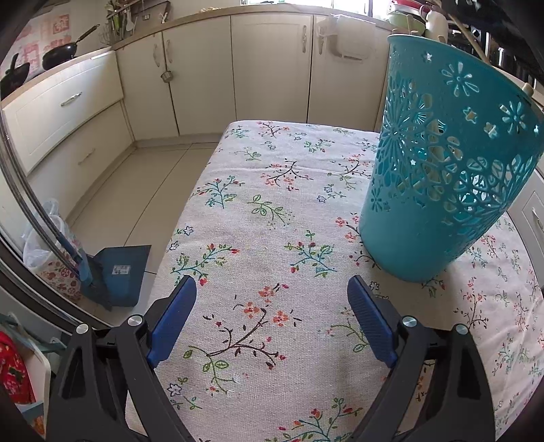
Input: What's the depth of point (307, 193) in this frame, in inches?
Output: approximately 8.1 inches
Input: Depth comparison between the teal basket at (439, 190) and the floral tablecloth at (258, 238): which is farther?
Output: the floral tablecloth
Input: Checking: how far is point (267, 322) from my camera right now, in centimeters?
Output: approximately 12.4 centimeters
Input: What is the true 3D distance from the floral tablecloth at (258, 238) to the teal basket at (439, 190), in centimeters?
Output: approximately 13.3 centimeters
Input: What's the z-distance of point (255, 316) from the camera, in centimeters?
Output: approximately 12.7 centimeters
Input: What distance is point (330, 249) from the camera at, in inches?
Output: approximately 6.4 inches
